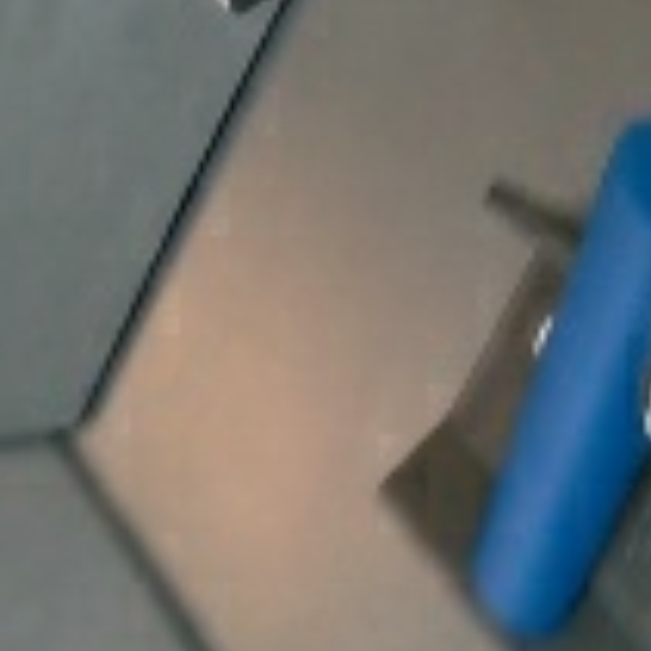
- Depth estimate for pixel [567, 213], please. Answer in cm. Reply in plain English.
- It's about 37.2 cm away.
- Is it pixel [567, 83] or pixel [306, 331] that's farther from the camera? Reply in plain English.
- I think pixel [306, 331].
- the depth at pixel [430, 362], in cm? Reply in plain English.
- That's 40.6 cm.
- How far does pixel [282, 102] lie from the point of view of this shot, in cm? Reply in plain English.
- About 44.9 cm from the camera.
